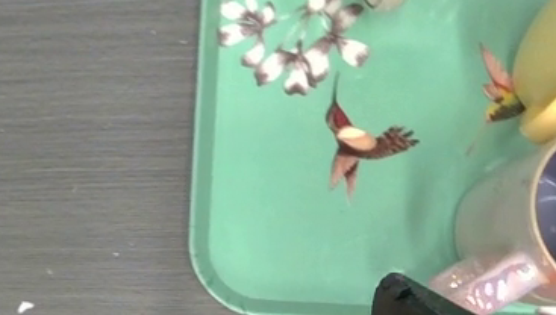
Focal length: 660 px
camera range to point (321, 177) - 42.5 centimeters
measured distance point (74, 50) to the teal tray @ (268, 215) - 17.4 centimeters
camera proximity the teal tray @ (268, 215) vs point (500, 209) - Point (500, 209)
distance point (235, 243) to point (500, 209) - 15.6 centimeters
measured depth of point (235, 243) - 41.3 centimeters
